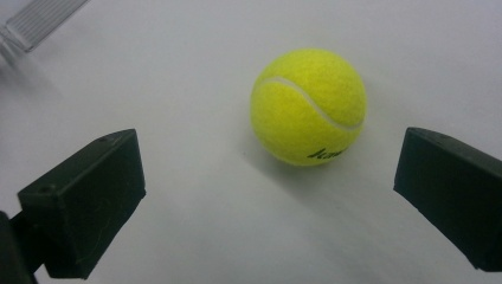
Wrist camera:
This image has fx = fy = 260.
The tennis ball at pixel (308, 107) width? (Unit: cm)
roughly 6.0cm

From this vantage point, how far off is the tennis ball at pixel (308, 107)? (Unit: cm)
The depth is 12.1cm.

